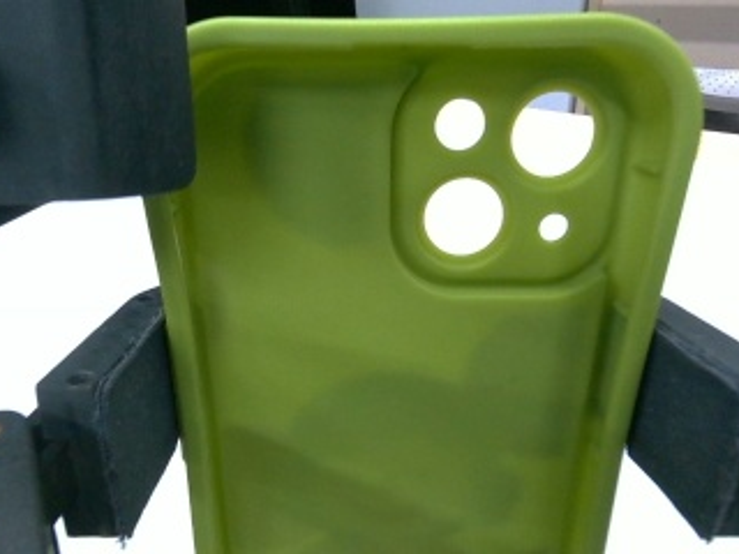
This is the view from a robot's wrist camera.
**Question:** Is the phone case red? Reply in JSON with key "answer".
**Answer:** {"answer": "no"}

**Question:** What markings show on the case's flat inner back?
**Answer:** The flat inner back has darker, shadowy patches on it.

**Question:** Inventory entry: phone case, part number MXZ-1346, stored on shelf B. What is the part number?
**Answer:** The part number is MXZ-1346.

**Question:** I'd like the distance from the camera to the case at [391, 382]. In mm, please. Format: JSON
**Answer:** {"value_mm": 86}

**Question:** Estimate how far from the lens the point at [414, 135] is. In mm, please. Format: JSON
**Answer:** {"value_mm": 76}

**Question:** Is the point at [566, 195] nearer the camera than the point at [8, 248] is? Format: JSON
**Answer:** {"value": true}

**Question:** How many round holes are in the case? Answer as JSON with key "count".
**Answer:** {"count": 4}

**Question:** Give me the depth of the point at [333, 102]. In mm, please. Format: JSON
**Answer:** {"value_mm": 73}

